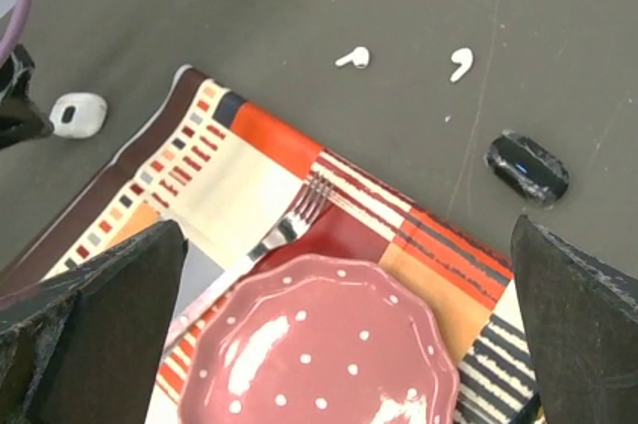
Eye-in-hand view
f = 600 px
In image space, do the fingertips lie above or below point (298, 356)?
The fingertips appear above point (298, 356) in the camera image.

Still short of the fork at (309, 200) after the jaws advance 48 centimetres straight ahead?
no

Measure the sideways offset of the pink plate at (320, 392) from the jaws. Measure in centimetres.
For the pink plate at (320, 392): 2.5 centimetres left.

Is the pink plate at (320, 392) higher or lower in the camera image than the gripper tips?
The pink plate at (320, 392) is lower in the camera image.

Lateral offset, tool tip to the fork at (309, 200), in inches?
Close to 1.5 inches left.

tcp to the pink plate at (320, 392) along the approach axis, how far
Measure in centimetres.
The pink plate at (320, 392) is 5.8 centimetres ahead.

